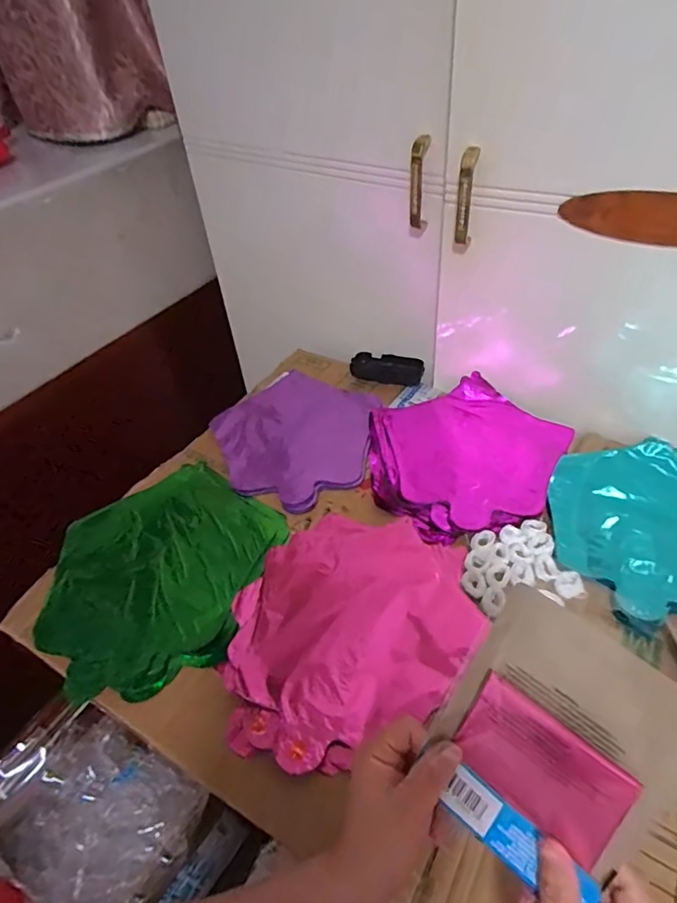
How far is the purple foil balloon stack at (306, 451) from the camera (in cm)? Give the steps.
Endpoints: (209, 429), (369, 429)
Physical size ≈ 21.9 cm
Apparent size = 369 - 209 = 160 px
Focal length ≈ 520 px
Depth = focal length * physical size / apparent size = 520 * 21.9 / 160 = 71.2 cm
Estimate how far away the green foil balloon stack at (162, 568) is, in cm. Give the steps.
Endpoints: (204, 463), (76, 703)
Physical size ≈ 30.0 cm
Apparent size = sqrt((204 - 76)^2 + (703 - 463)^2) = 272 px
Depth = focal length * physical size / apparent size = 520 * 30.0 / 272 = 57.4 cm
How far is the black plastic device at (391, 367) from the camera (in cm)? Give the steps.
Endpoints: (349, 364), (423, 373)
Physical size ≈ 11.5 cm
Apparent size = sqrt((423 - 349)^2 + (373 - 364)^2) = 75 px
Depth = focal length * physical size / apparent size = 520 * 11.5 / 75 = 79.7 cm
